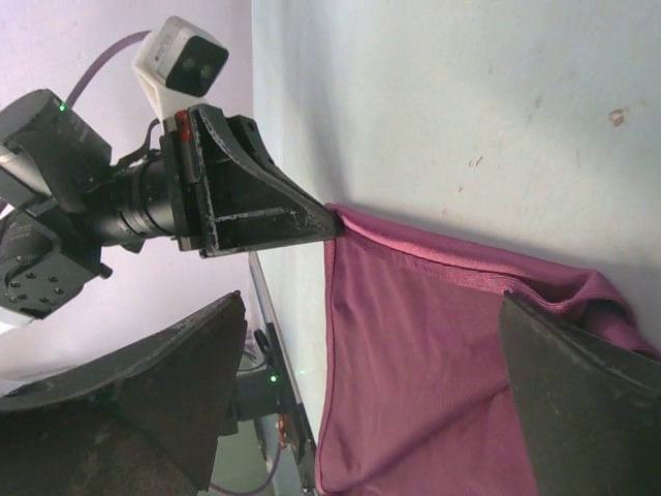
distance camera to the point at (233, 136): 32.7 cm
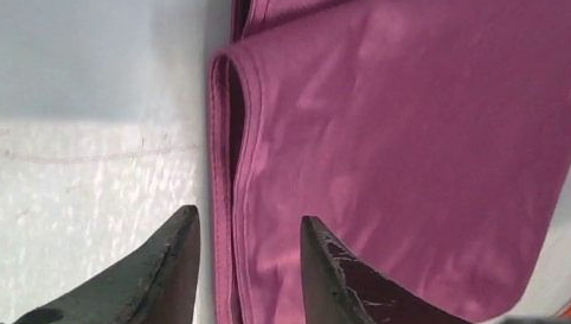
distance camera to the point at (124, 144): 15.8 cm
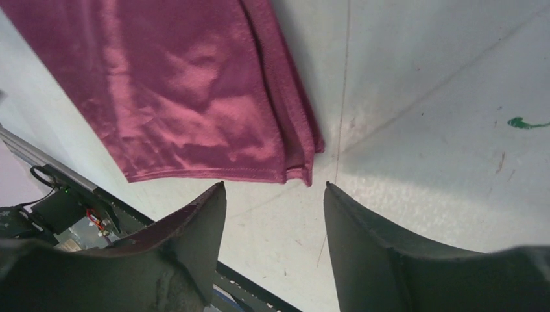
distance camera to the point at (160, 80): 19.3 cm
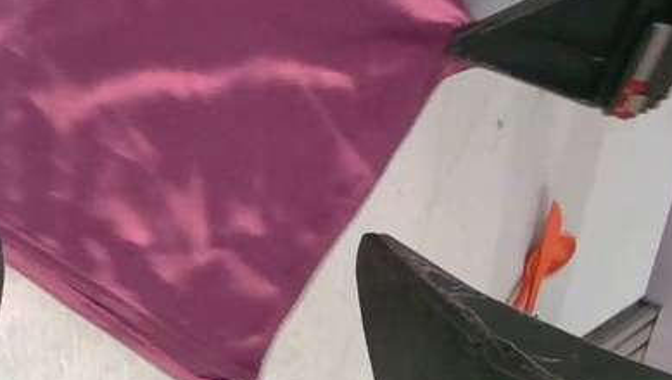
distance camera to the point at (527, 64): 41.3 cm
